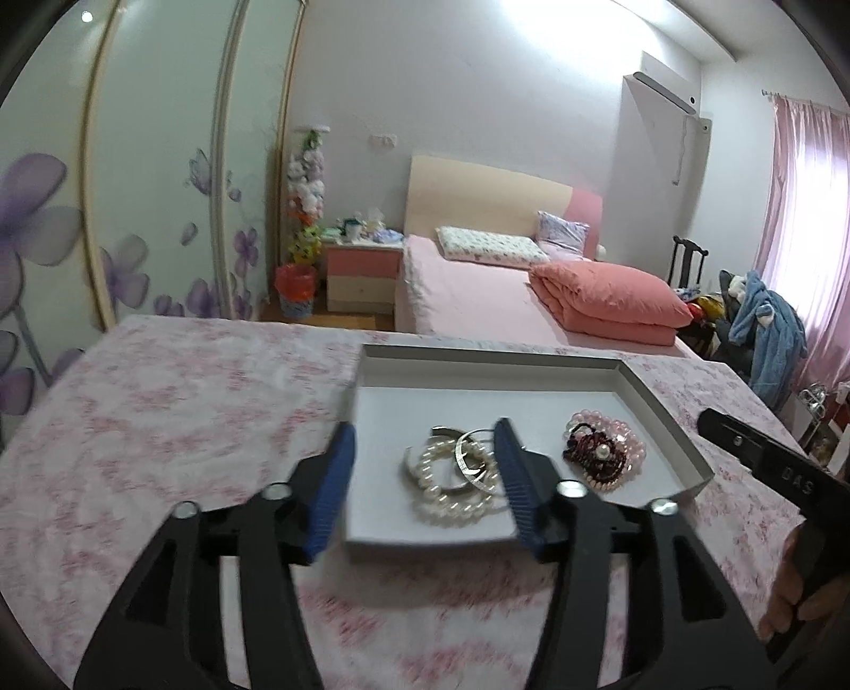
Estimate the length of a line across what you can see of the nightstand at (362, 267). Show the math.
True size ≈ 46.2 cm
Endpoints: (361, 313), (363, 240)
Size in the image = sqrt((363 - 361)^2 + (313 - 240)^2) = 73 px
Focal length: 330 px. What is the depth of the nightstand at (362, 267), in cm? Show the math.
Distance from the camera = focal length * true size / size in the image = 330 * 46.2 / 73 = 208.8 cm
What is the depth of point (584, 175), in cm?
205.5
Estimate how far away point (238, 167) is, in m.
1.263
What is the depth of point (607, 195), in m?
2.137
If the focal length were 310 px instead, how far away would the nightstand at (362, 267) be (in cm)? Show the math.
Distance from the camera = focal length * true size / size in the image = 310 * 46.2 / 73 = 196.2 cm
